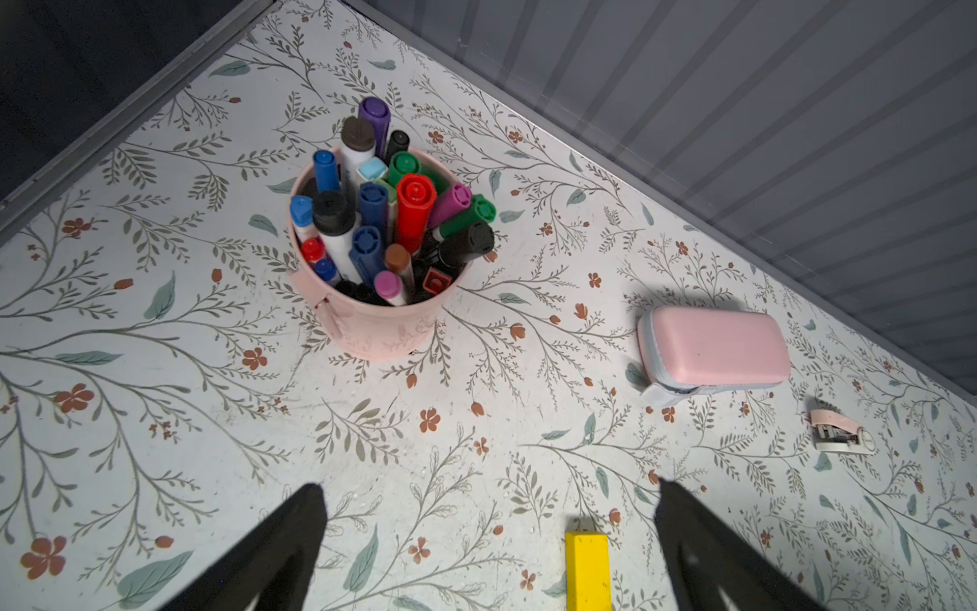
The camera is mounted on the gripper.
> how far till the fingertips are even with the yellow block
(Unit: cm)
about 8.1 centimetres
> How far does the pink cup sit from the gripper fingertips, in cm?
about 11.9 centimetres
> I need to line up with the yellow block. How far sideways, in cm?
7.3 centimetres right
